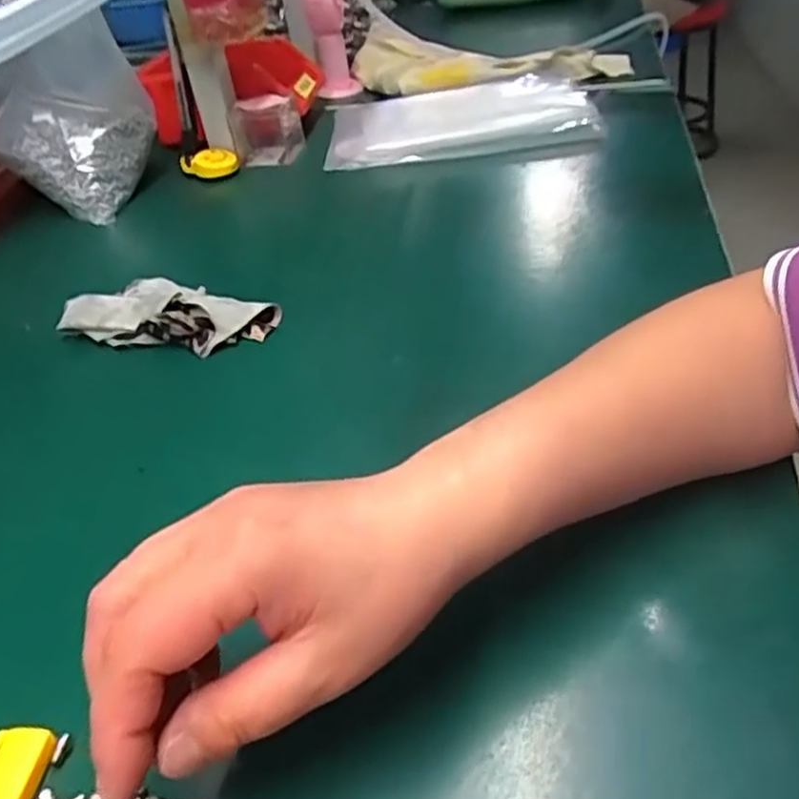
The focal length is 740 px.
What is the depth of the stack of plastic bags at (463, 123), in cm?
75.2
